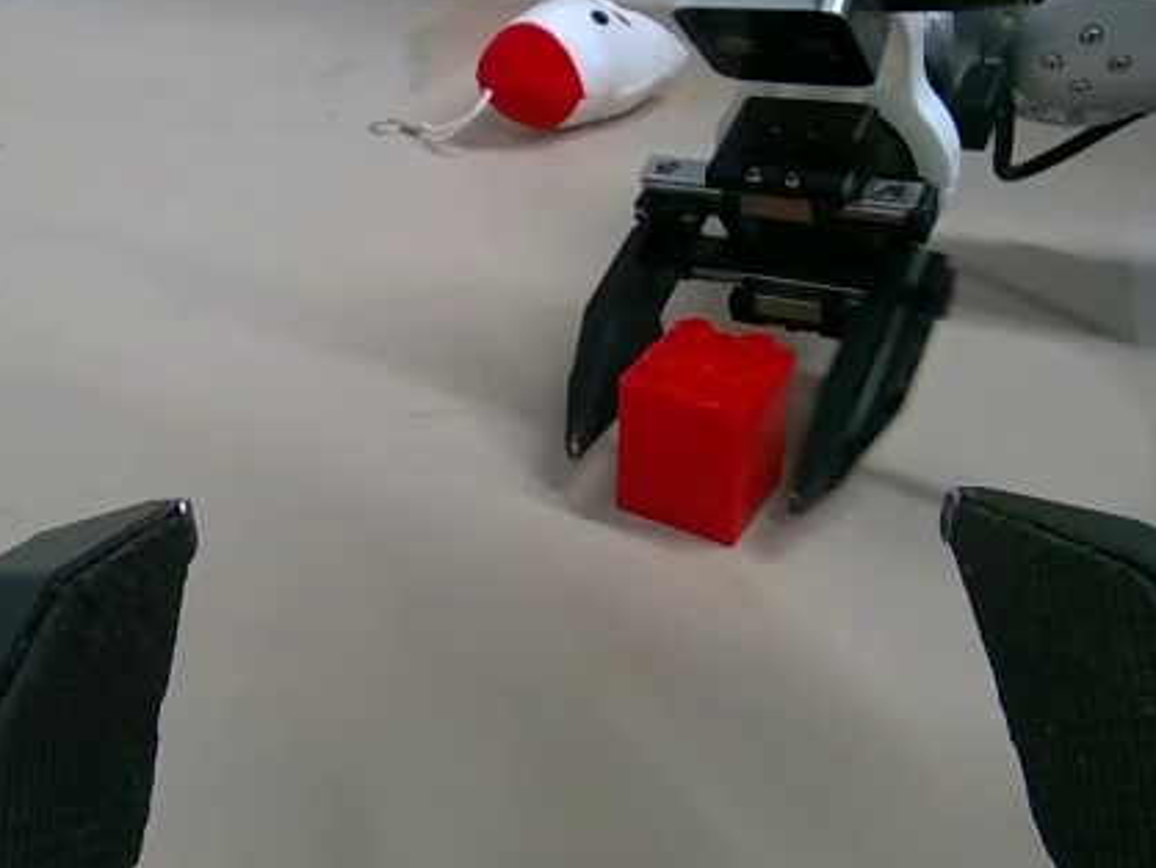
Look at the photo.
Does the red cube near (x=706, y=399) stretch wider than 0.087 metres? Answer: no
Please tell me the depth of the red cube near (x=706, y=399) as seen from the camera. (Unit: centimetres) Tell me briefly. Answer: Relative to the camera, the red cube near (x=706, y=399) sits at a depth of 23.9 centimetres.
